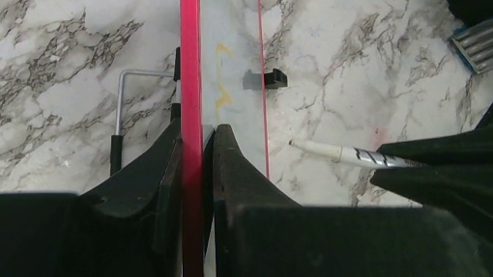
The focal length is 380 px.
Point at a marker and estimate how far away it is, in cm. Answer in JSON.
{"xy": [345, 154], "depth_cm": 21.7}
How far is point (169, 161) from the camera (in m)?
0.102
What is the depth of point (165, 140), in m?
0.121
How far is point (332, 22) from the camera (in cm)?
46.5
